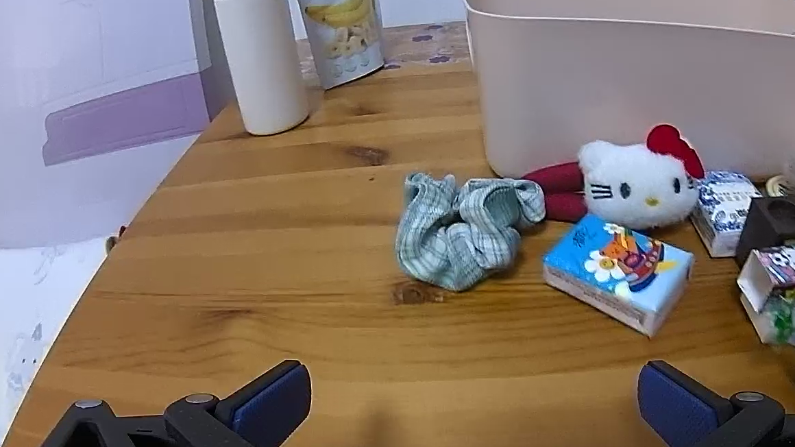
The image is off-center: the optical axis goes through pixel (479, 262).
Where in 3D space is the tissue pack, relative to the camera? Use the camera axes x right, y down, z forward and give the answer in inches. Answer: (2.7, 0.5, 9.3)
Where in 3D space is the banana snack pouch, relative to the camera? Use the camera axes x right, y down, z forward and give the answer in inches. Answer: (-5.4, -9.5, 19.0)
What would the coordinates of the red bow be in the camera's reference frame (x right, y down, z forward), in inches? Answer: (4.4, -2.1, 10.5)
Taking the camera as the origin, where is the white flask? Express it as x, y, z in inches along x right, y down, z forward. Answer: (-7.0, -6.7, 14.8)
